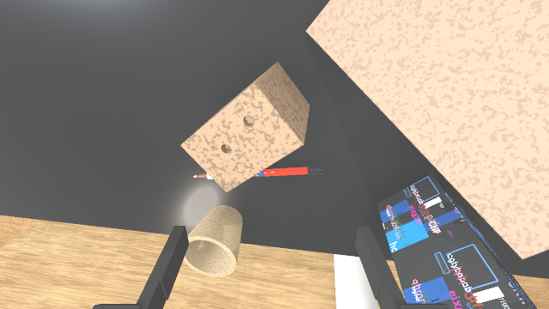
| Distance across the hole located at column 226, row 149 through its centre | 0.006 m |
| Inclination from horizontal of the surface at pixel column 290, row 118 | 90° |
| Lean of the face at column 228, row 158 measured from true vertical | 90° |
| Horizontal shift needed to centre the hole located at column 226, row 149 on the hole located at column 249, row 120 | 0.024 m |
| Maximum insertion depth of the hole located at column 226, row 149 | 0.006 m |
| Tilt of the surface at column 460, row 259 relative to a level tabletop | 90° |
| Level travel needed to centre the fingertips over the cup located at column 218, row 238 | 0.133 m |
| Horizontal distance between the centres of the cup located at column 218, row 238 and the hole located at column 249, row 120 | 0.159 m |
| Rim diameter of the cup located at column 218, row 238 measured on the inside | 0.047 m |
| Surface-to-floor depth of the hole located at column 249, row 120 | 0.004 m |
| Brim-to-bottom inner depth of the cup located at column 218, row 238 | 0.047 m |
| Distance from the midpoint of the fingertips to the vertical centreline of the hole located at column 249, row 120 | 0.044 m |
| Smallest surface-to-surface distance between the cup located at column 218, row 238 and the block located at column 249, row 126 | 0.075 m |
